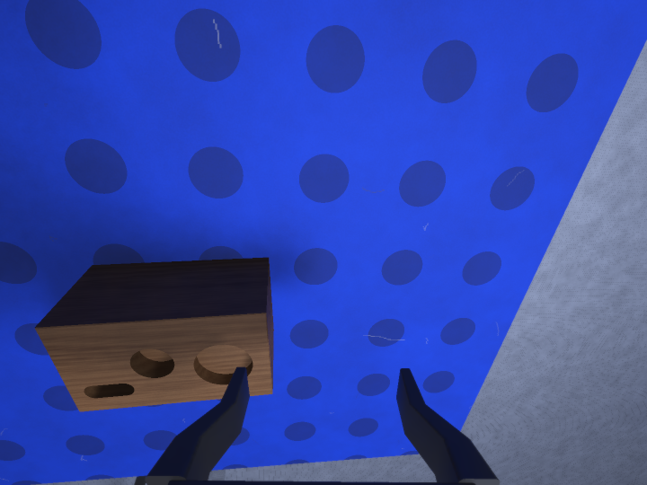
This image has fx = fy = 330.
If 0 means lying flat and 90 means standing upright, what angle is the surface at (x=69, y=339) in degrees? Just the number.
0
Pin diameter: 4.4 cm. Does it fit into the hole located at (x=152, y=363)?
no
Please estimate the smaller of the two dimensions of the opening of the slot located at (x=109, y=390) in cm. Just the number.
1.0
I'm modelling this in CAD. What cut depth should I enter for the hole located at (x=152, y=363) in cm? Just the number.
1.1
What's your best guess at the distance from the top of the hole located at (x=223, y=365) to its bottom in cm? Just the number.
0.7
